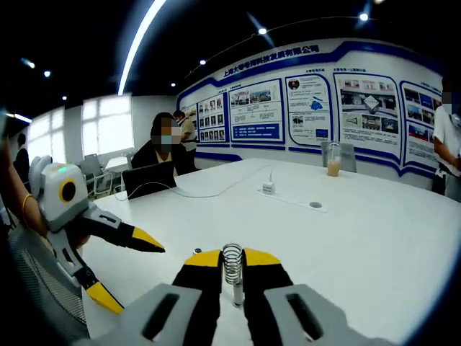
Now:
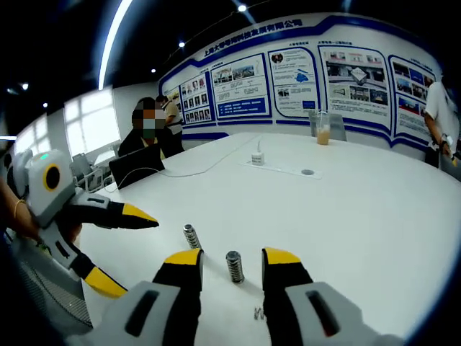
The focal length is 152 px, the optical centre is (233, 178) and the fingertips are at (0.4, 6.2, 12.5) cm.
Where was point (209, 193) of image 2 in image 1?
[219, 218]
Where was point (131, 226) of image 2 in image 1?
[139, 248]
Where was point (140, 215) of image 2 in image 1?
[148, 241]
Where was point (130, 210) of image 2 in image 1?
[139, 234]
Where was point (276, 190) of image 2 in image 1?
[284, 222]
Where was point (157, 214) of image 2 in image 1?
[166, 232]
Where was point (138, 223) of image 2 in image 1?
[146, 247]
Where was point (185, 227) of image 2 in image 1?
[195, 250]
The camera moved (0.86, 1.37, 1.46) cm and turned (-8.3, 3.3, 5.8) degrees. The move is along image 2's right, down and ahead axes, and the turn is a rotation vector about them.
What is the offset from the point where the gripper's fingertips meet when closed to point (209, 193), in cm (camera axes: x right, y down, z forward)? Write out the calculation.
In image 1: (219, 218)
Lens distortion: small
Without the rotation = (219, 218) rotated by (8.3, -3.3, -5.8) degrees = (214, 197)
Disparity in x = 214 - 209 = 5 px, too small to triangulate
Estimated depth: about 38.0 cm
Right of the camera = (x - centre x) * depth / focal length = (209 - 233) * 38.0 / 152 = -6.0 cm
Down from the camera = (y - centre y) * depth / focal length = (193 - 178) * 38.0 / 152 = 3.8 cm
Offset = (right, down, depth) - fingertips = (-6.0, 3.8, 38.0) - (0.4, 6.2, 12.5) = (-6.4, -2.4, 25.5) cm
Between the fingers? no
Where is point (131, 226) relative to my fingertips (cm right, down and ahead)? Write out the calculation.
In image 1: (139, 248)
Lens distortion: too large to triangulate
Estimated depth: about 14.5 cm
Right of the camera: about -12.1 cm
Down from the camera: about 5.8 cm
Offset = (right, down, depth) - fingertips = (-12.1, 5.8, 14.5) - (0.4, 6.2, 12.5) = (-12.5, -0.4, 2.0) cm
Between the fingers? no
